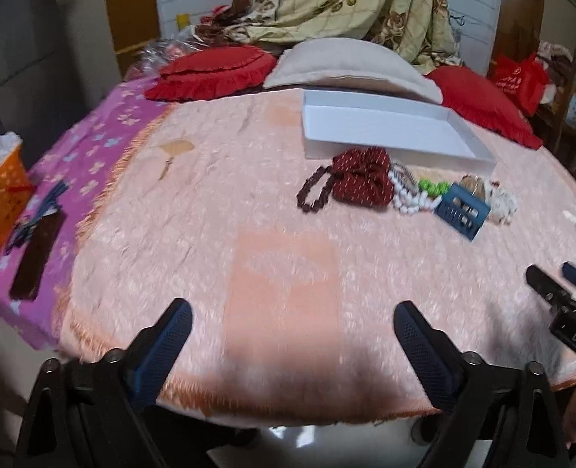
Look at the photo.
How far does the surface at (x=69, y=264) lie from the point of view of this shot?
0.248 m.
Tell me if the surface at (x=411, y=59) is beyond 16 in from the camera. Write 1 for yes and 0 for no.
1
